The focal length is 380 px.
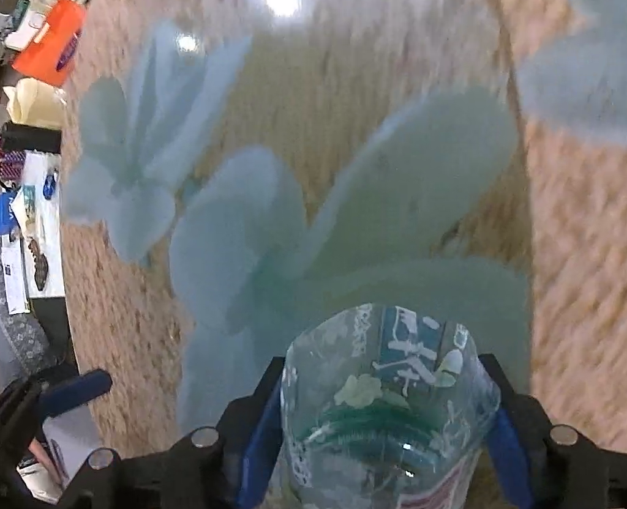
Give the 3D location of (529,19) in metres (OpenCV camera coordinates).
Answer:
(0.078, -0.093, 0.106)

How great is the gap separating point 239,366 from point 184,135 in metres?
0.121

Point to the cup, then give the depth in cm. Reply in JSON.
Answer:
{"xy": [381, 438], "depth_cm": 7.5}

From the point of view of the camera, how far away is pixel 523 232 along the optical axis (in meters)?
0.116

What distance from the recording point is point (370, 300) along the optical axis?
5.67 inches

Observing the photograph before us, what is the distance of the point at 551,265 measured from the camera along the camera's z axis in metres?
0.112

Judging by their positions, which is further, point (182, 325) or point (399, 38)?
point (182, 325)

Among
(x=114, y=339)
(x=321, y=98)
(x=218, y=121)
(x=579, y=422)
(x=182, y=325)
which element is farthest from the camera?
(x=114, y=339)

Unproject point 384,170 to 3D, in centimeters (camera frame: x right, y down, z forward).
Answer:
(2.6, -3.2, 13.8)

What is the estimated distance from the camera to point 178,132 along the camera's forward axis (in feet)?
0.614

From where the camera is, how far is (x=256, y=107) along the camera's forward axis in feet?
0.534

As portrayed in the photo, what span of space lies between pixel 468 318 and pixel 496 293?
14 mm

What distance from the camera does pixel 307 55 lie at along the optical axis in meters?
0.150

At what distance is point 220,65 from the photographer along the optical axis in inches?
6.79

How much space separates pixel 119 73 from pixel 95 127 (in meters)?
0.042

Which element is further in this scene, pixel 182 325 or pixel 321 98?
pixel 182 325

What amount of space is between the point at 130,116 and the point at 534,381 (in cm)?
25.9

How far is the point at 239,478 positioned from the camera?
69 millimetres
